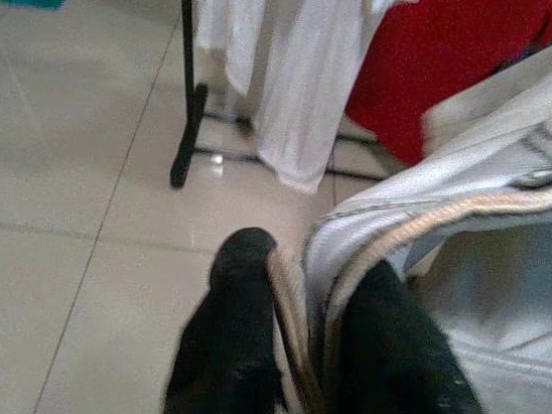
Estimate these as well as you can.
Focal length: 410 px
Point <278, 158> — depth?
Answer: Depth: 102.7 centimeters.
Does point <281, 156> fall at a range of less than 64 centimeters from the camera? (Y/N)
Answer: N
Does the gap between the lens and point <271, 120> exceed 200 centimeters? (Y/N)
Answer: N
